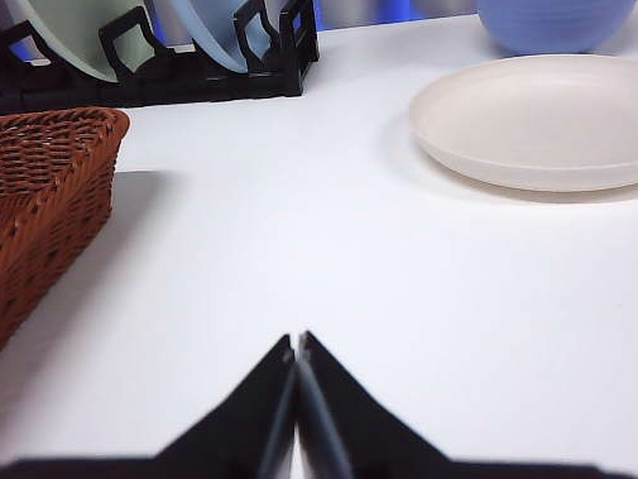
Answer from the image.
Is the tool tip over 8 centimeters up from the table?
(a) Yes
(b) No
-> (a)
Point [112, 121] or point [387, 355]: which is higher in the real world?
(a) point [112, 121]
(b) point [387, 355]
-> (a)
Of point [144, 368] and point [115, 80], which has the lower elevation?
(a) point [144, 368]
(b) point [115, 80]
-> (a)
